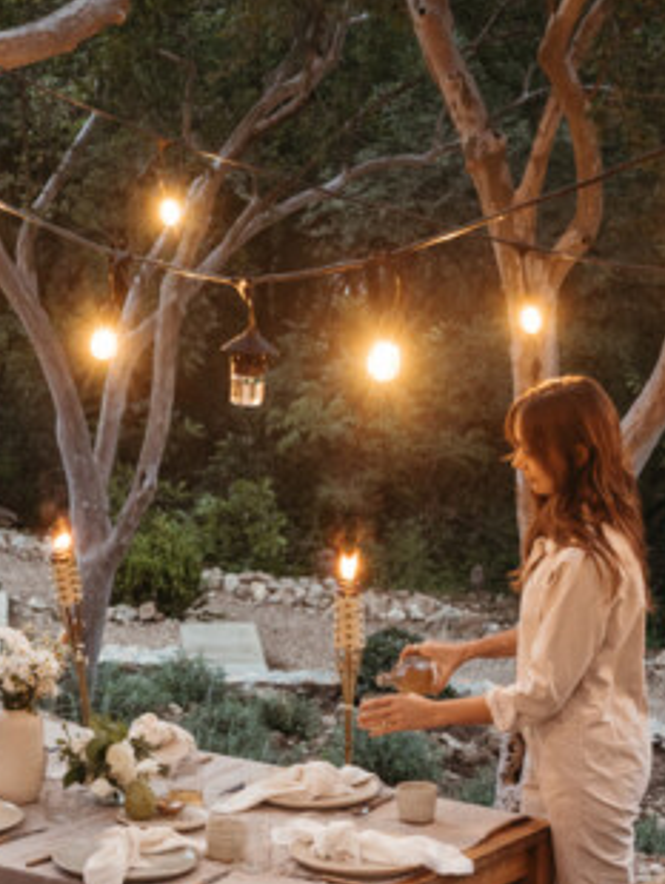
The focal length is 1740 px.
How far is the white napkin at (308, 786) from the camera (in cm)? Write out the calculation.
Edge pixels: (218, 798), (381, 793)
Actual span ≈ 39.0 cm
Span in the image = √((381 - 218)² + (798 - 793)²) = 163 px
Distance from the camera = focal length · actual span / span in the image = 1740 · 39.0 / 163 = 416.3 cm
